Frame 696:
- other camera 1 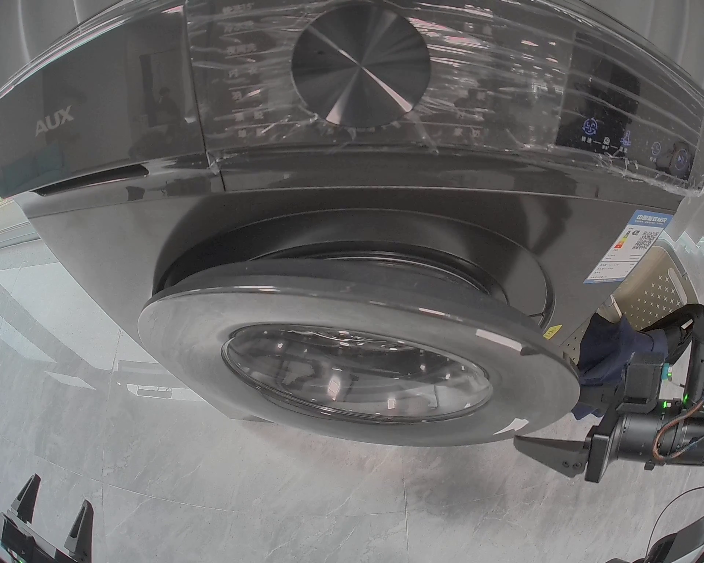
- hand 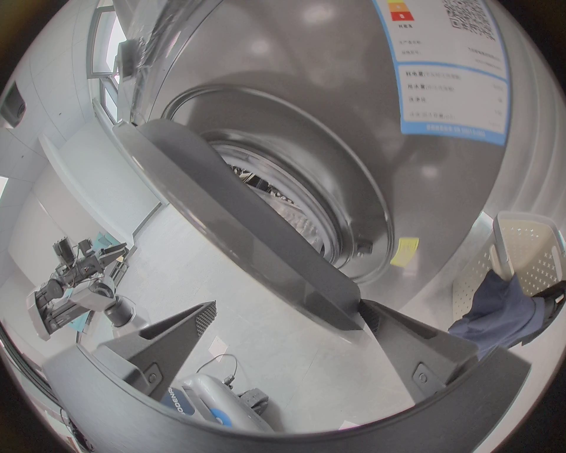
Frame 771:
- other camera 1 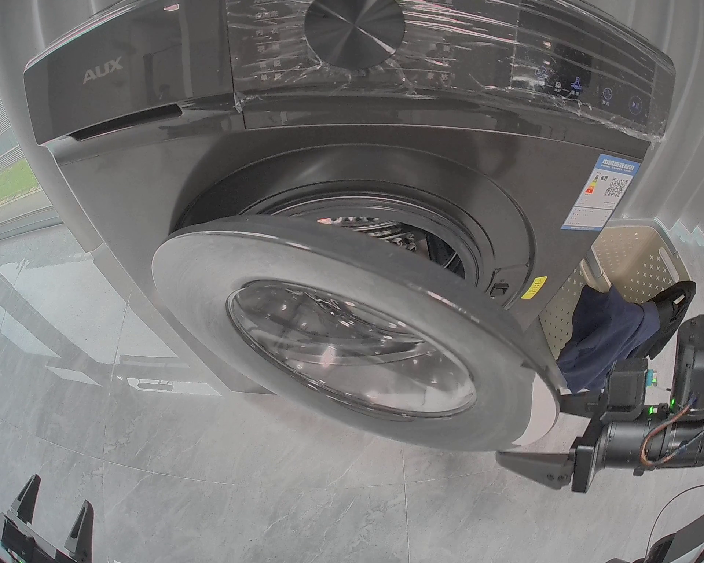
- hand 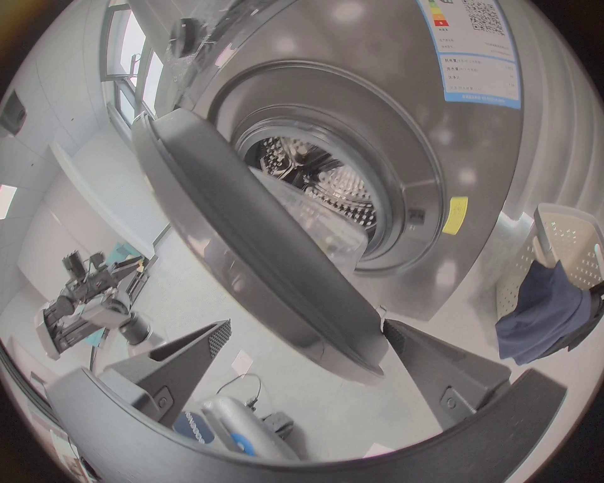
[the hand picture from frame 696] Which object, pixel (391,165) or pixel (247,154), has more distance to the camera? Pixel (247,154)
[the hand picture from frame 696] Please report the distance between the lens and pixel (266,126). About 0.110 metres
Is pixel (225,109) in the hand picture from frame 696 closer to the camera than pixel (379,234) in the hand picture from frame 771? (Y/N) Y
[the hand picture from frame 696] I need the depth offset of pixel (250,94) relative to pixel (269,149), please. About -0.044 metres
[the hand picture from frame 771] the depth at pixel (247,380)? About 0.553 metres
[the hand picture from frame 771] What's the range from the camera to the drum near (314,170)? About 0.600 metres
